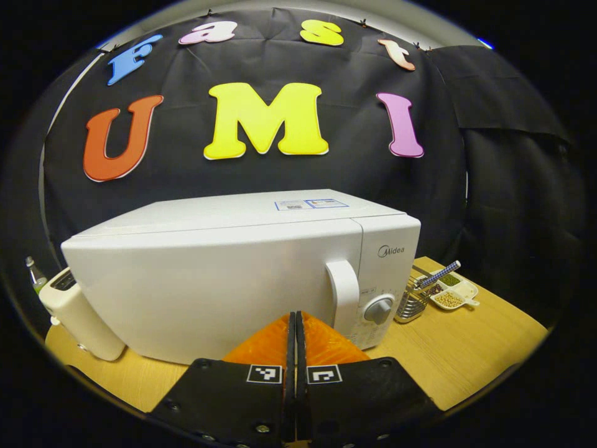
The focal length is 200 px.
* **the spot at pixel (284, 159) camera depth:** 51 cm
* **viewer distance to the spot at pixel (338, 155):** 54 cm
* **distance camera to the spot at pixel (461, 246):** 66 cm
